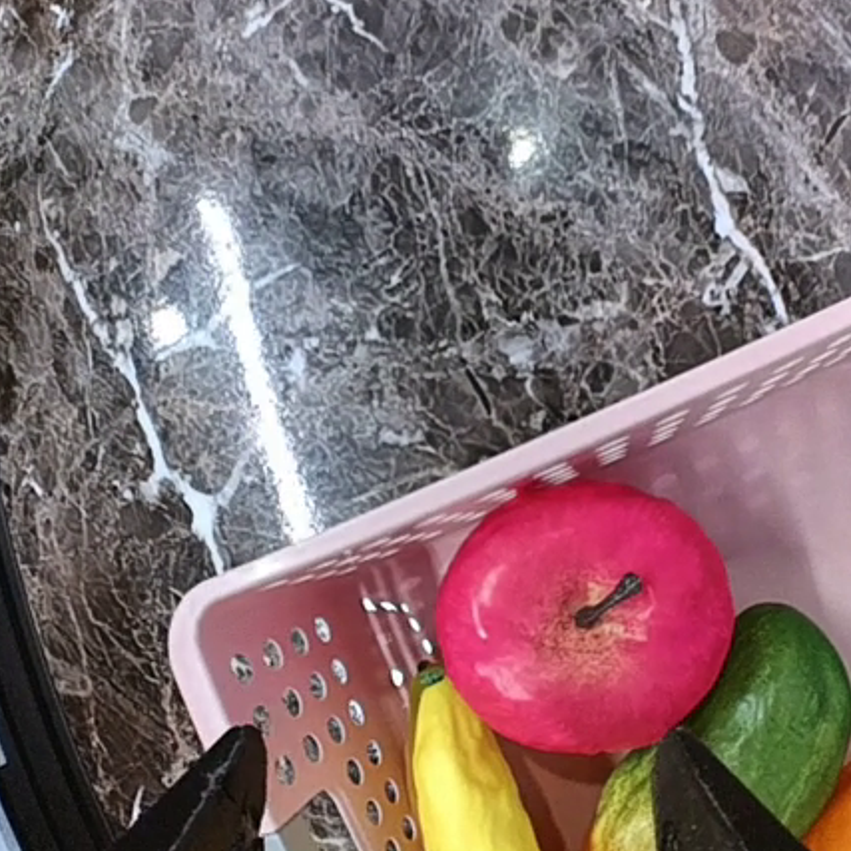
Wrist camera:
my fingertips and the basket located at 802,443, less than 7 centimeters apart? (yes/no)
no
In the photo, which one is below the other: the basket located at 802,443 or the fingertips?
the fingertips
